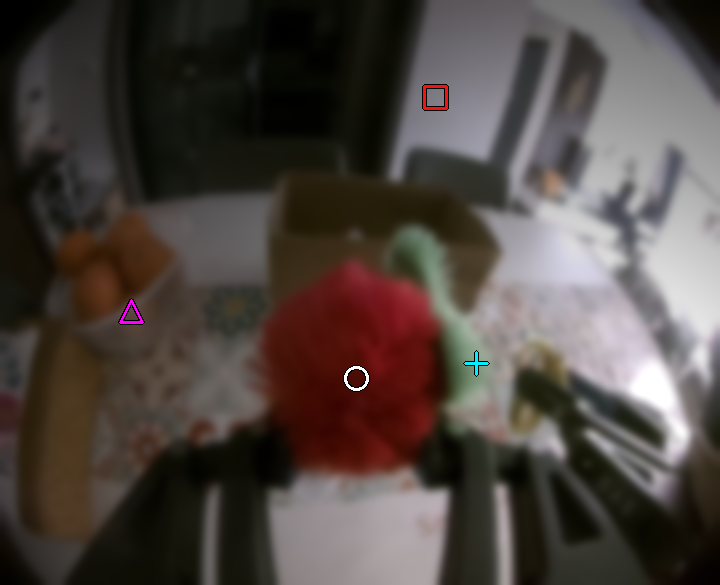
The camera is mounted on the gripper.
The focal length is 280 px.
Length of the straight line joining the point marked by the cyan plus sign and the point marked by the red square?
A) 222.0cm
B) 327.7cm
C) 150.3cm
C)

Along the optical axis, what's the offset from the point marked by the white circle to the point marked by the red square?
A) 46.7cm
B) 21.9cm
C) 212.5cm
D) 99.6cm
D)

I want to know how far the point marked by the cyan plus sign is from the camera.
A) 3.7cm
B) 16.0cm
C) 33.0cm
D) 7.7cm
D)

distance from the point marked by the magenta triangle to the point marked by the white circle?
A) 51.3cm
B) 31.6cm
B)

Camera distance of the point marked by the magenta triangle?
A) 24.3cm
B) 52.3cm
A)

